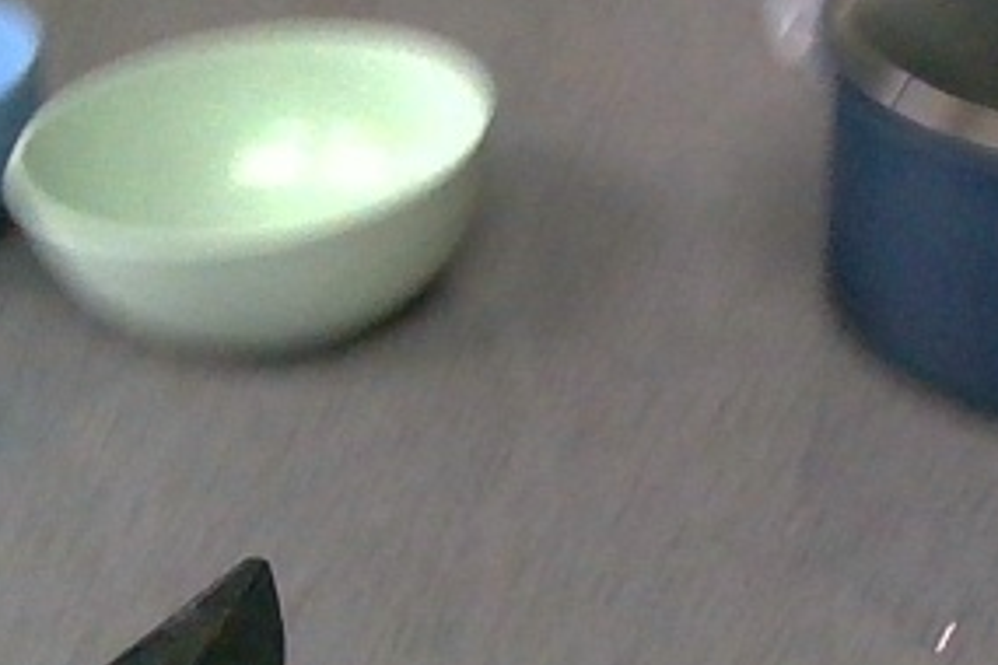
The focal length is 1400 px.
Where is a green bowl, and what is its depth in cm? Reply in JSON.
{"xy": [260, 183], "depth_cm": 45.8}
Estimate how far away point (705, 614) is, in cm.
31.7
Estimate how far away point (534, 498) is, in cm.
35.0
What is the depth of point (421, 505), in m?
0.35
